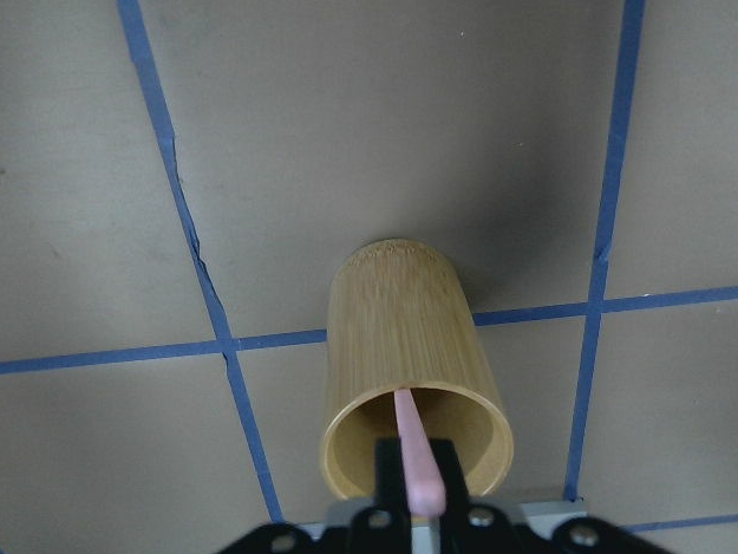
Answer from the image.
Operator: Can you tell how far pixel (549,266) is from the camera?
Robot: That's 33.2 centimetres.
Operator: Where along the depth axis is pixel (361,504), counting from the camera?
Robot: Its depth is about 12.8 centimetres.
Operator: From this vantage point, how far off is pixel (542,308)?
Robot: Maybe 34.8 centimetres.
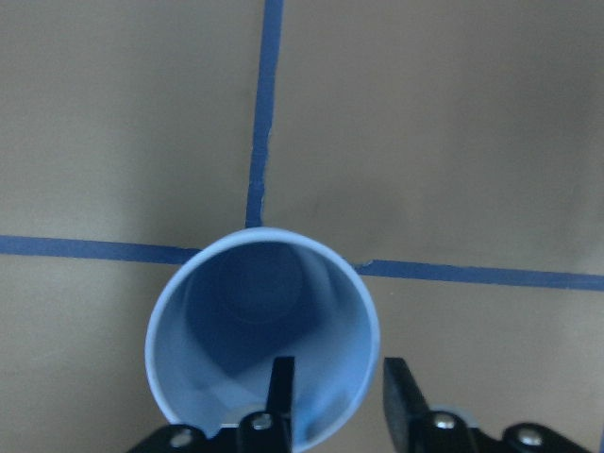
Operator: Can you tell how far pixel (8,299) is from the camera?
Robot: That's 24.1 centimetres.
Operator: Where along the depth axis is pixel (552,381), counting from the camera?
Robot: Its depth is about 27.6 centimetres.
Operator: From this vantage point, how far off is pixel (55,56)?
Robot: Maybe 22.8 centimetres.
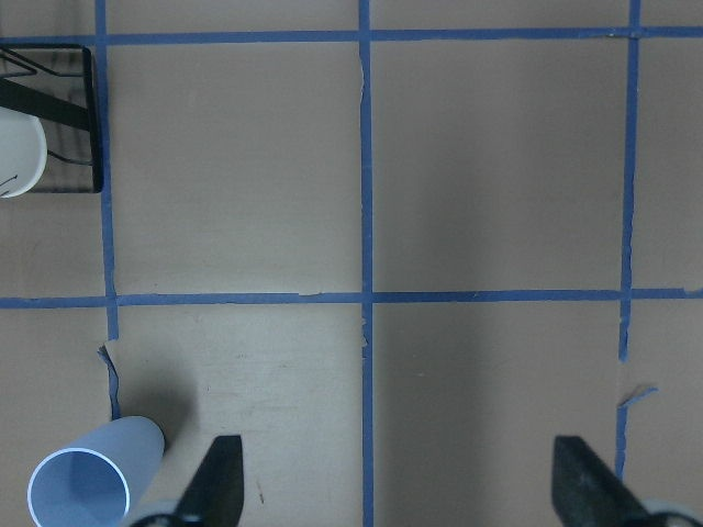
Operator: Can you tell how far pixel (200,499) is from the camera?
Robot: That's 11.2 centimetres.
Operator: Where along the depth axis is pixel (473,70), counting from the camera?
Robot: Its depth is about 46.2 centimetres.
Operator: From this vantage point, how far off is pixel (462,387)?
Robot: Maybe 48.2 centimetres.
